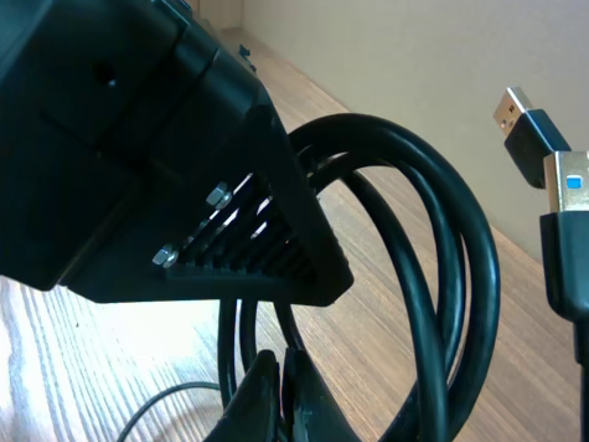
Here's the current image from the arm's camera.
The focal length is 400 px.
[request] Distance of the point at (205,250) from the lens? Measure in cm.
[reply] 10.5 cm.
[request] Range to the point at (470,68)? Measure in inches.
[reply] 22.4 in.
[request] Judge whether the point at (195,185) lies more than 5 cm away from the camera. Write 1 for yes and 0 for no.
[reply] 1
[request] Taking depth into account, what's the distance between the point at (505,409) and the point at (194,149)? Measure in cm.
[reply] 50.5 cm.
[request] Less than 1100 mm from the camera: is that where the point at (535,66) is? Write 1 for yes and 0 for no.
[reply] 1
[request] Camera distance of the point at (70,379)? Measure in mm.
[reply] 390 mm.
